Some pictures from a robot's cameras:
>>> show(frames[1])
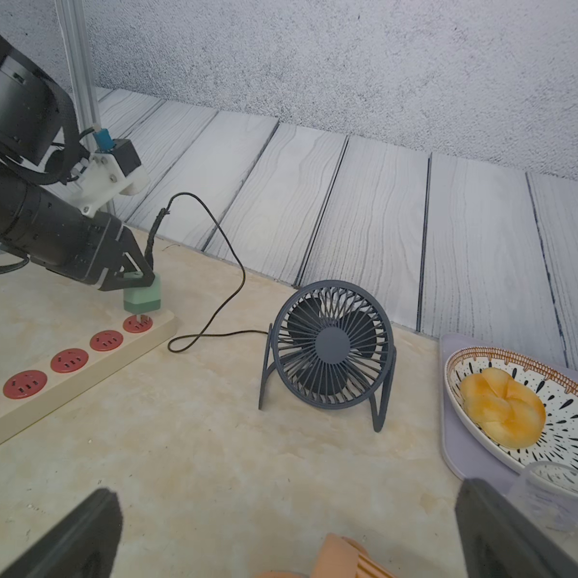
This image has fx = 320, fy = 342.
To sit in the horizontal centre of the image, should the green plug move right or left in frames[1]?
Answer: Right
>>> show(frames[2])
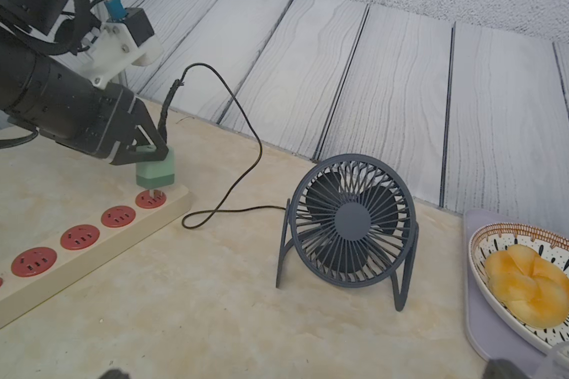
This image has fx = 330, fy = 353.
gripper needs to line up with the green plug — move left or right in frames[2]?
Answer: Left
